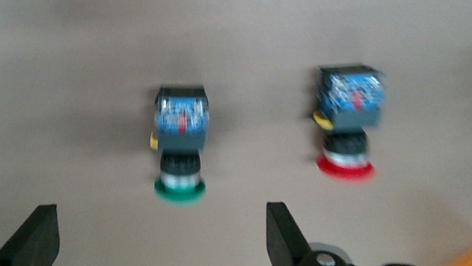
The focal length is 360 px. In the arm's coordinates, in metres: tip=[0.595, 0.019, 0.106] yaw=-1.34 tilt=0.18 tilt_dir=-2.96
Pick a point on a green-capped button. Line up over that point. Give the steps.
Green-capped button: at (181, 146)
Spot straight below the gripper: (168, 136)
Error right in the image ≈ 0.008 m
Error up in the image ≈ -0.008 m
Image right, in the arm's axes = (cos(yaw), sin(yaw)) = (cos(-1.34), sin(-1.34)) = (0.229, -0.973)
Image up, in the arm's axes = (-sin(yaw), cos(yaw)) = (0.973, 0.229)
Move = error right × image right + error up × image up = 0.008 × (0.229, -0.973) + (-0.008) × (0.973, 0.229) = (-0.006, -0.010) m
Target = tip + move = (0.595, 0.019) + (-0.006, -0.010) = (0.589, 0.009) m
Distance to move = √((-0.006)² + (-0.010)²) = 0.012 m
Lined up before the move (within 0.02 m)? 0.012 < 0.02, so yes
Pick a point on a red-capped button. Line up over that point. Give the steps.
Red-capped button: at (347, 125)
Spot straight below the gripper: (168, 136)
Error right in the image ≈ 0.119 m
Error up in the image ≈ 0.006 m
Image right, in the arm's axes = (cos(yaw), sin(yaw)) = (cos(-1.34), sin(-1.34)) = (0.229, -0.973)
Image up, in the arm's axes = (-sin(yaw), cos(yaw)) = (0.973, 0.229)
Move = error right × image right + error up × image up = 0.119 × (0.229, -0.973) + 0.006 × (0.973, 0.229) = (0.033, -0.114) m
Target = tip + move = (0.595, 0.019) + (0.033, -0.114) = (0.628, -0.095) m
Distance to move = √(0.033² + (-0.114)²) = 0.119 m
Lined up before the move (within 0.02 m)? 0.119 ≥ 0.02, so no
